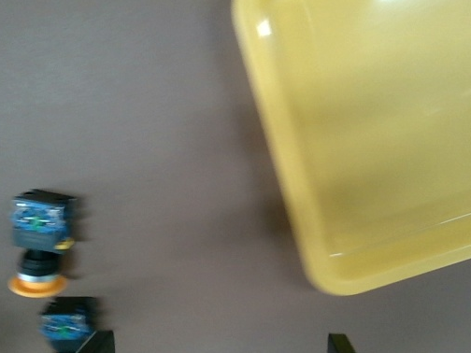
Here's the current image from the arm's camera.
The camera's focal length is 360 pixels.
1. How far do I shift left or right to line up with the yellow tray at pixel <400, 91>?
132 millimeters to the right
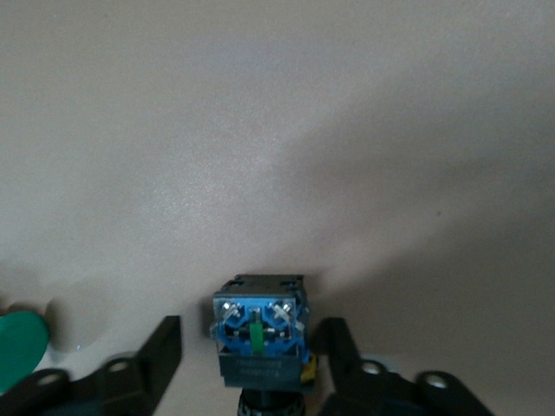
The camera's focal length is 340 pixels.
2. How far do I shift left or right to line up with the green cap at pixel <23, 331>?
117 millimeters to the left
